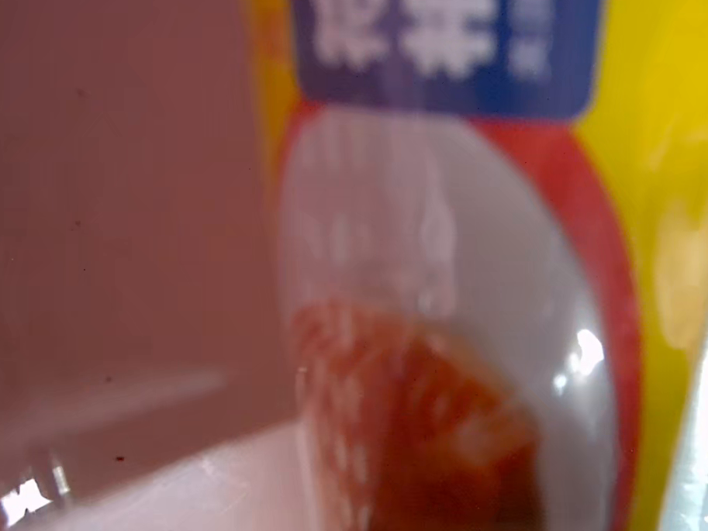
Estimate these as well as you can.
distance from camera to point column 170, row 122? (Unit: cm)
9.3 centimetres
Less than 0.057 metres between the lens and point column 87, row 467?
Nope
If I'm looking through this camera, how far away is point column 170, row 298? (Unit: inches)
3.9 inches
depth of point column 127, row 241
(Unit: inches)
3.8 inches
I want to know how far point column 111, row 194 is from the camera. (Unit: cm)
9.3 centimetres
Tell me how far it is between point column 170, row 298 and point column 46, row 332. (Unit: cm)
1.7 centimetres
